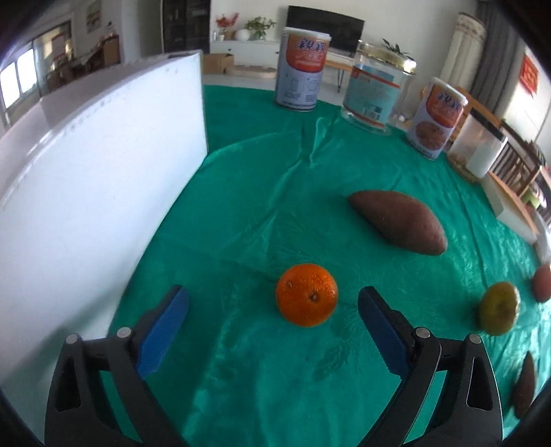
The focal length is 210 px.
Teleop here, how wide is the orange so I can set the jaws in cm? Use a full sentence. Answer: The span of the orange from edge to edge is 3.1 centimetres.
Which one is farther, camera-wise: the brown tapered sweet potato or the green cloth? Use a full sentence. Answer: Seen from the camera, of the brown tapered sweet potato and the green cloth the further one is the green cloth.
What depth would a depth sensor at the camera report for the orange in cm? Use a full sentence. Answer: From where the picture was taken, the orange is about 9.5 centimetres away.
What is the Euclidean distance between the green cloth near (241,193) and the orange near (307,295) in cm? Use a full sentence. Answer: From the green cloth to the orange it is 9.3 centimetres.
